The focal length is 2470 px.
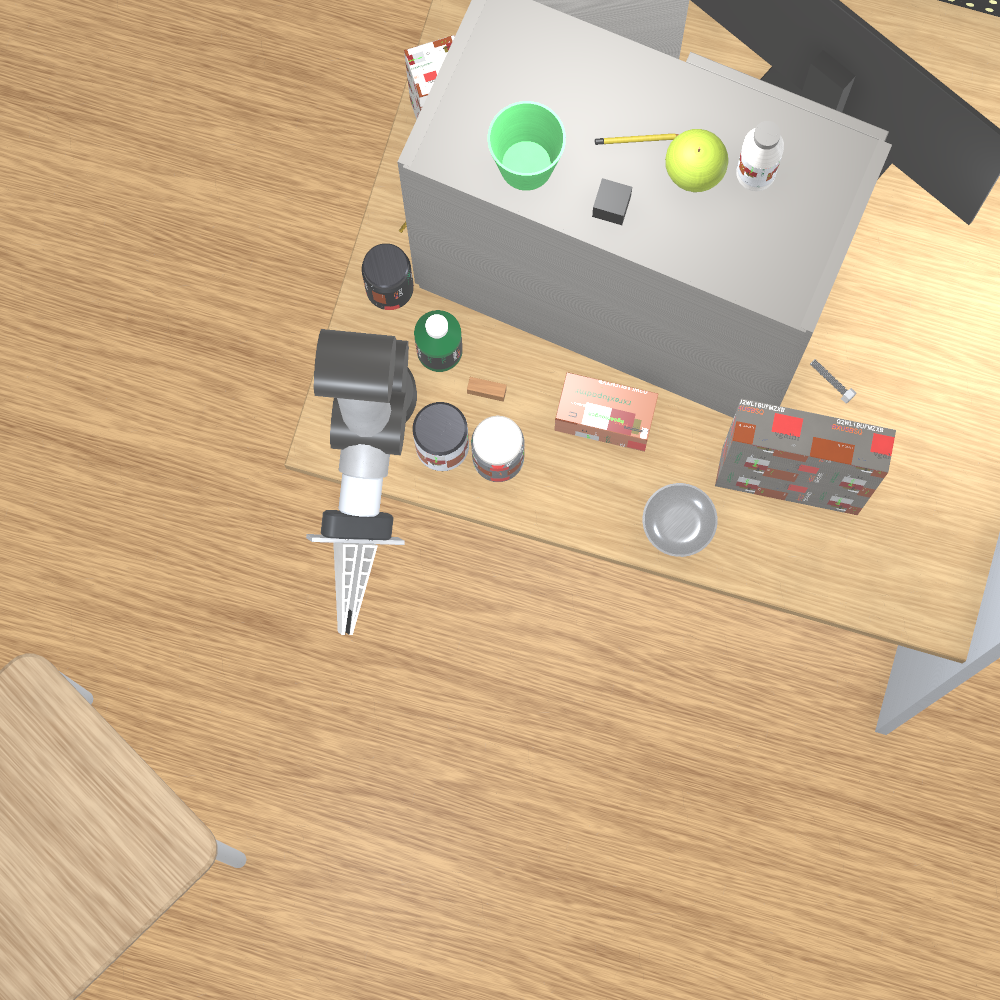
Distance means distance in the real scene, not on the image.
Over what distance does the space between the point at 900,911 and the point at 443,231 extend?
1.609 meters

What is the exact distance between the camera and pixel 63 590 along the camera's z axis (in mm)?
4248

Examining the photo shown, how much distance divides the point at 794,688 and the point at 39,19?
1.797 m

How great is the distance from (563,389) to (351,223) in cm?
112.6

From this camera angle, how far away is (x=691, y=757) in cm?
418.6

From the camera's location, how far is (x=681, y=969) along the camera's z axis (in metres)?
4.118

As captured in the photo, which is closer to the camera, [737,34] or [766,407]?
[766,407]

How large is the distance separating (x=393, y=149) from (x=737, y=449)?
713mm

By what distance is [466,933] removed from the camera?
4.131 m

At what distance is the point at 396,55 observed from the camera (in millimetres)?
4432

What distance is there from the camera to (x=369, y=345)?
300.9 centimetres

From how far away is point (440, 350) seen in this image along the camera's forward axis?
334.4cm

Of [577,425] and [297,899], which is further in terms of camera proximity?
[297,899]

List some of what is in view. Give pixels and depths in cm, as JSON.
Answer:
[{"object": "box", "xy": [804, 457], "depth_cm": 312.8}, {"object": "pen", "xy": [635, 139], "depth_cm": 295.1}]

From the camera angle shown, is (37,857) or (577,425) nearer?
(577,425)

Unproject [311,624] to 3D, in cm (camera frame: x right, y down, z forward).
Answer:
(-32.3, 21.3, 423.4)

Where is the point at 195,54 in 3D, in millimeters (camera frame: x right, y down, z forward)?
(-546, -799, 4435)

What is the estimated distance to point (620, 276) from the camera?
9.867 feet
